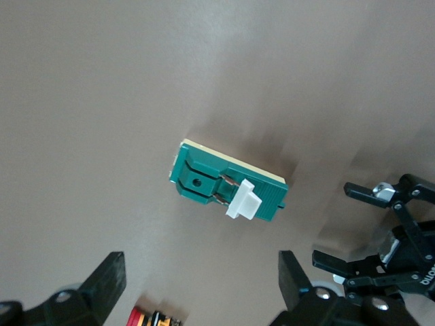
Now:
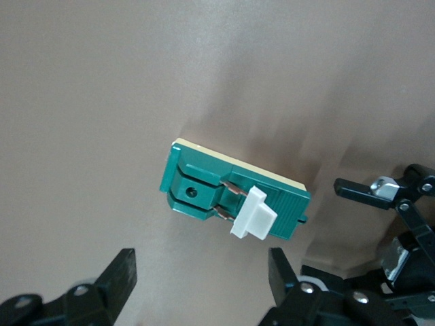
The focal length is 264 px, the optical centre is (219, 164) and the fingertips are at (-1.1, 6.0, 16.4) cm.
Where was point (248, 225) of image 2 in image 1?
[240, 209]
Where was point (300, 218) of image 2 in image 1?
[279, 204]
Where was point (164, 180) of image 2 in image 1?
[174, 172]
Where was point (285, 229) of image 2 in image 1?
[268, 212]
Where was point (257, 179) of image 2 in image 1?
[247, 173]
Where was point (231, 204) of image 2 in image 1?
[226, 192]
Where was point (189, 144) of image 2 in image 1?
[194, 144]
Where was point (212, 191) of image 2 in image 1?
[213, 182]
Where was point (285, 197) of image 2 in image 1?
[268, 188]
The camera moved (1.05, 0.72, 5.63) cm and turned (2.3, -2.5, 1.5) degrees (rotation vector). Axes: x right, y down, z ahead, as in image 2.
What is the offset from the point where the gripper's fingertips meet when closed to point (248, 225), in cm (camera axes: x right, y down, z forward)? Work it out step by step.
Same point in image 1: (240, 209)
Lens distortion: small
Without the rotation = (240, 209) rotated by (-2.3, 2.5, -1.5) degrees = (253, 219)
Parallax in y = 219 - 225 = -6 px, too small to triangulate
Estimated depth ≈ 18.8 cm
Right of the camera = (x - centre x) × depth / focal length = (248 - 219) × 18.8 / 264 = 2.1 cm
Down from the camera = (y - centre y) × depth / focal length = (225 - 164) × 18.8 / 264 = 4.3 cm
Offset = (right, down, depth) - fingertips = (2.1, 4.3, 18.8) - (-1.1, 6.0, 16.4) = (3.2, -1.7, 2.4) cm
Between the fingers? no
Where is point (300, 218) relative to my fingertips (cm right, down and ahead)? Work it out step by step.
Same point in image 1: (279, 204)
Lens distortion: small
Without the rotation = (279, 204) rotated by (-2.3, 2.5, -1.5) degrees = (293, 214)
Parallax in x = 293 - 300 = -7 px, too small to triangulate
Estimated depth ≈ 20.9 cm
Right of the camera = (x - centre x) × depth / focal length = (300 - 219) × 20.9 / 264 = 6.4 cm
Down from the camera = (y - centre y) × depth / focal length = (218 - 164) × 20.9 / 264 = 4.3 cm
Offset = (right, down, depth) - fingertips = (6.4, 4.3, 20.9) - (-1.1, 6.0, 16.4) = (7.5, -1.7, 4.5) cm
Between the fingers? no
